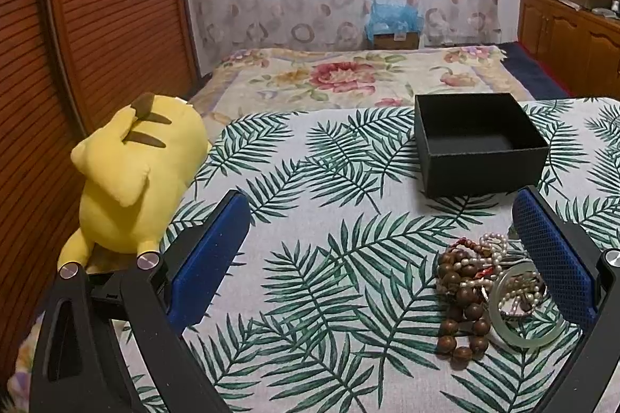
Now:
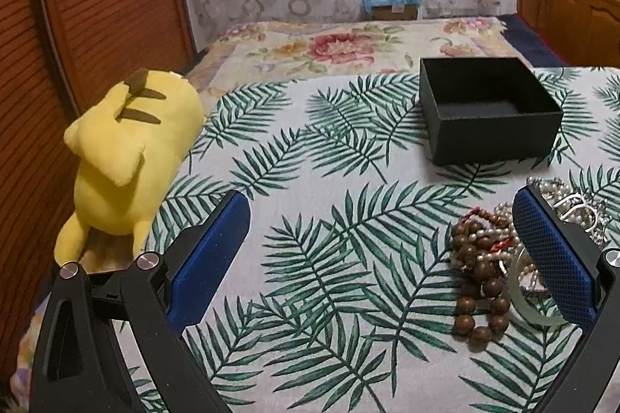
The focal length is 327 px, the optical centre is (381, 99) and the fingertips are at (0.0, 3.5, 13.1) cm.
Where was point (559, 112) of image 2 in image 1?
[547, 147]
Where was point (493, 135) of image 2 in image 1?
[482, 170]
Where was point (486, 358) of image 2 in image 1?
[466, 375]
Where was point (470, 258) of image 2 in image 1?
[454, 284]
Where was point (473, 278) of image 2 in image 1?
[455, 302]
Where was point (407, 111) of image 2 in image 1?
[402, 145]
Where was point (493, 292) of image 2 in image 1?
[474, 315]
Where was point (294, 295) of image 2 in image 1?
[291, 314]
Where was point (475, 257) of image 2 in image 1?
[458, 283]
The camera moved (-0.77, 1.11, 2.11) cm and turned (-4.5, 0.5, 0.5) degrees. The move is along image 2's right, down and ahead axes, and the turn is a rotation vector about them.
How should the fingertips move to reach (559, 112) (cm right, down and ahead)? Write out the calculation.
In image 1: (547, 147)
Lens distortion: too large to triangulate
Estimated depth ~ 27.8 cm
Right of the camera ~ 16.9 cm
Down from the camera ~ 1.2 cm
From the fingertips = (right, down, depth) - fingertips = (16.9, 1.2, 27.8) - (0.0, 3.5, 13.1) = (16.9, -2.3, 14.7) cm
Would closing now pinch that exact spot? no
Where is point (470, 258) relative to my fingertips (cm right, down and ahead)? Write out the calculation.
In image 1: (454, 284)
Lens distortion: noticeable, but triangulation still works here
Without the rotation = (454, 284) rotated by (4.5, -0.5, -0.5) degrees = (450, 251)
Parallax in x = 450 - 470 = -20 px
Pixels from centre = 450 - 381 = 69 px
Depth = (focal length * move right - pixels from centre * move ahead) / parallax = (327 * (-0.77) - 69 * 2.11) / (-20) = (-251.79 - 145.59) / (-20) = -397.38 / (-20) = 19.9 cm
Right of the camera ~ 6.1 cm
Down from the camera ~ 10.9 cm
From the fingertips = (right, down, depth) - fingertips = (6.1, 10.9, 19.9) - (0.0, 3.5, 13.1) = (6.1, 7.4, 6.8) cm
Would closing now pinch that exact spot? no
